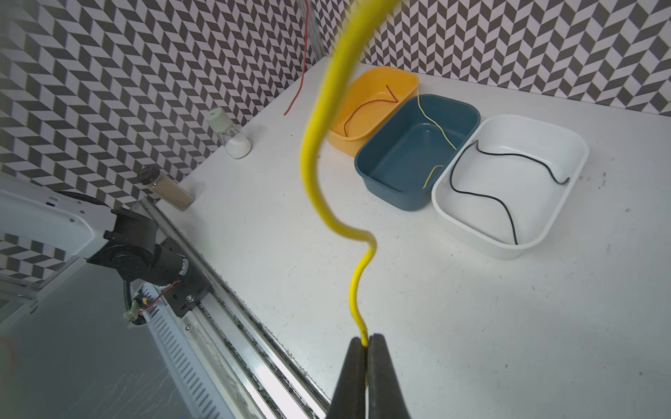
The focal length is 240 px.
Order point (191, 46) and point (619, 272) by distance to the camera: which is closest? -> Point (619, 272), I think.
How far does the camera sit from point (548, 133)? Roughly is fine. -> Roughly 417 millimeters.
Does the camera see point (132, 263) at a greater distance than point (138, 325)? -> No.
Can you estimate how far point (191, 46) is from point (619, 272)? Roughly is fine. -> About 977 millimeters, straight-line.
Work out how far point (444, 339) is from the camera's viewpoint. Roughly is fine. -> I'd say 332 millimeters.
